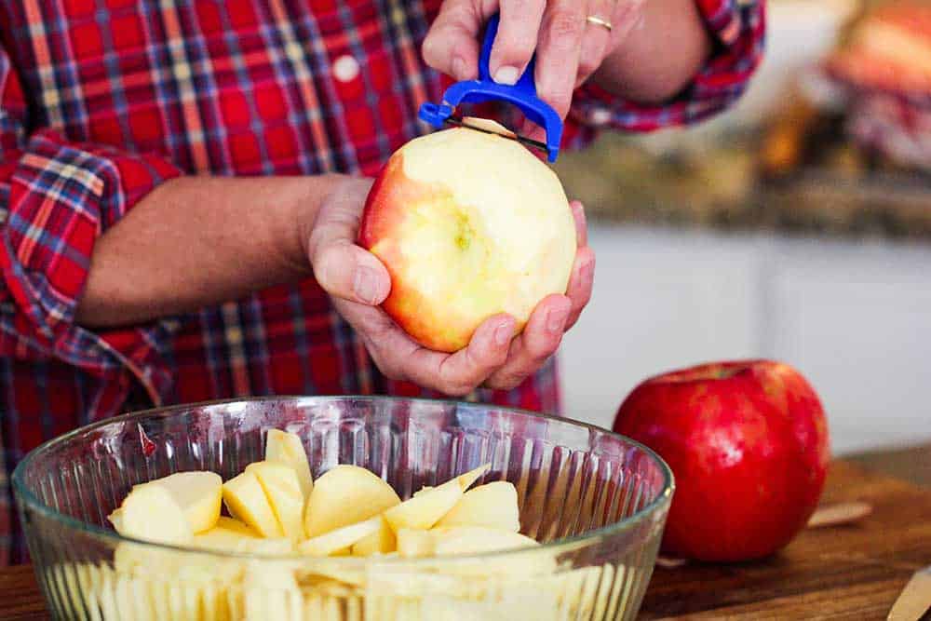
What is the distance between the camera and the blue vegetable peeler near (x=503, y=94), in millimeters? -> I'd say 762 mm.
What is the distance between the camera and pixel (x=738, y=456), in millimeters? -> I'd say 796 mm.
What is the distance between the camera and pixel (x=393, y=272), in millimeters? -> I'd say 757 mm.
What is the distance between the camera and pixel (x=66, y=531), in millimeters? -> I'd say 618 mm.
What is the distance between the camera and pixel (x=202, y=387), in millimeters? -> I'd say 1013 mm.
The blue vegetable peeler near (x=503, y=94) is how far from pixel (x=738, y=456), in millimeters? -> Close to 188 mm.
